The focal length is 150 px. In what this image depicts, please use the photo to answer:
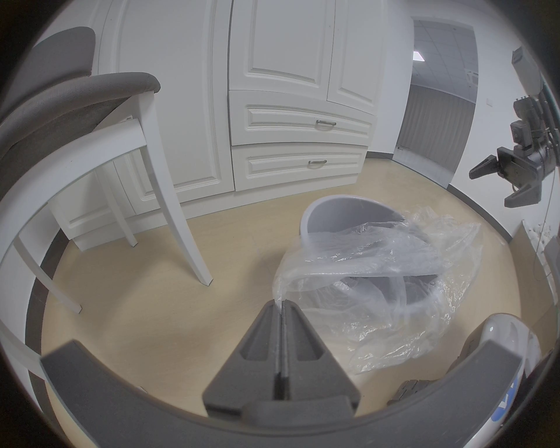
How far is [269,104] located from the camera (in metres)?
0.427

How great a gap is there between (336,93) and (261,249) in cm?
70.7

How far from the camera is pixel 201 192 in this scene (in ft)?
1.707

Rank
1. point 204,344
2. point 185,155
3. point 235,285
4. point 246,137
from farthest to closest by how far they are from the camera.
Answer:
point 246,137, point 185,155, point 235,285, point 204,344

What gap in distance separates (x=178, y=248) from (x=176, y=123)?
397mm

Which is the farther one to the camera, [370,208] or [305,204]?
[305,204]

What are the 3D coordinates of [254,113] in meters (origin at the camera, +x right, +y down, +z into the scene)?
(-0.082, -0.368, 0.428)

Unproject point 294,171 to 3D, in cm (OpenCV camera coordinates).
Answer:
(6.5, -24.1, 65.7)

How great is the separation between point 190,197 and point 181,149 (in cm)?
17.8

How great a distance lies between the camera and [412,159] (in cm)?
329.8

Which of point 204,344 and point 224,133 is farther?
point 224,133

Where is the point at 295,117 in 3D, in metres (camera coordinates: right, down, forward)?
(0.058, -0.400, 0.491)

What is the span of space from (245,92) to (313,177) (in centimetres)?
48.7

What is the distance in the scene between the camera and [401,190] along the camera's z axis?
3.218 ft

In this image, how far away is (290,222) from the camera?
583 mm

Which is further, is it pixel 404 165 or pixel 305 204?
pixel 404 165

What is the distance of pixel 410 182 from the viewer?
1181 millimetres

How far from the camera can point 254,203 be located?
2.221ft

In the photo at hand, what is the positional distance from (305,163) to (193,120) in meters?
0.482

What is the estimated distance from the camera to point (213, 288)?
1.168 feet

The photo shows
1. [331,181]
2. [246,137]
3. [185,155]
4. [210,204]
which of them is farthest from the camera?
[331,181]

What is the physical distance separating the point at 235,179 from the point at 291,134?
27.8cm

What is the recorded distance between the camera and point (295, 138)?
1.802ft
